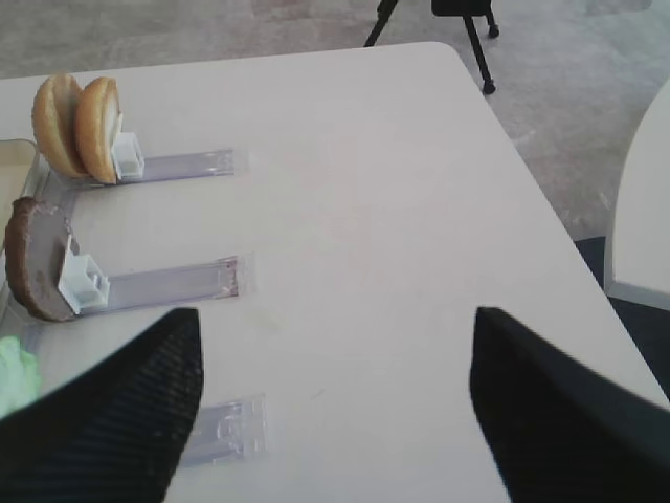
how far in front of the tool tip is the patty at pixel (31, 272), along the approach
Use inches. Tell me briefly. Answer: Something like 7.7 inches.
The patty at pixel (31, 272), left or right of the fingertips, and how much, in inches? Tell me briefly. Answer: Best guess: 7.7 inches left.
